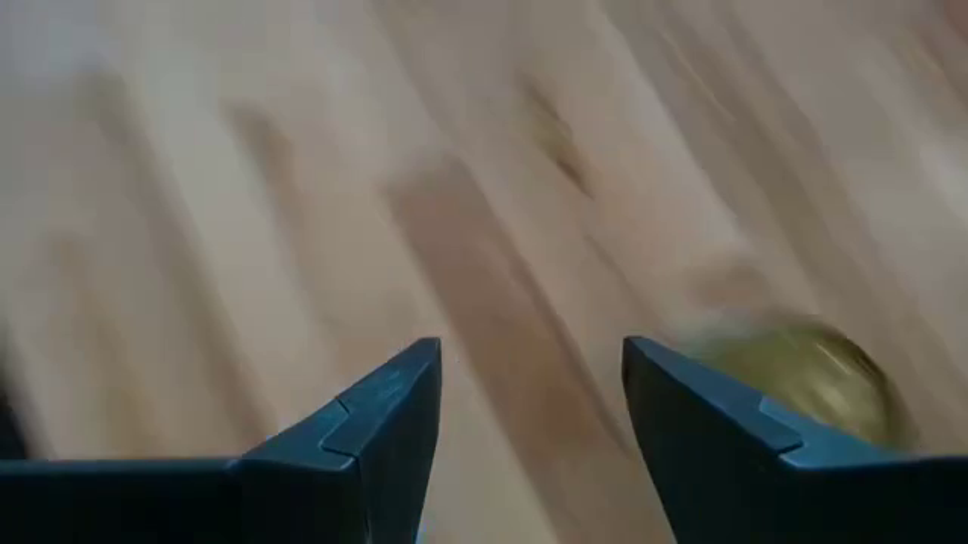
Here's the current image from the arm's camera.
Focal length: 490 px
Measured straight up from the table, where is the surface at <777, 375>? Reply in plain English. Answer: Its height is 3.2 centimetres.
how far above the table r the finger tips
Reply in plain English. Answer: The tips are 10.2 centimetres up.
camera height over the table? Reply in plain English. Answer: The camera is at 21.3 centimetres.
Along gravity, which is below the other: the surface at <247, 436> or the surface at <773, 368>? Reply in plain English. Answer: The surface at <247, 436> is lower.
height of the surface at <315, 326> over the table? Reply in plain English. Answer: It's 0.0 centimetres up.
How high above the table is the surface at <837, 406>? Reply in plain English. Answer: Its height is 3.3 centimetres.
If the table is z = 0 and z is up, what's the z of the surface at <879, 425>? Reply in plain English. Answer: Its height is 3.3 centimetres.
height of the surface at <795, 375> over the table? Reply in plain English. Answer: It's 3.2 centimetres up.
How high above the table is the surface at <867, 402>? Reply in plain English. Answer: It's 3.3 centimetres up.
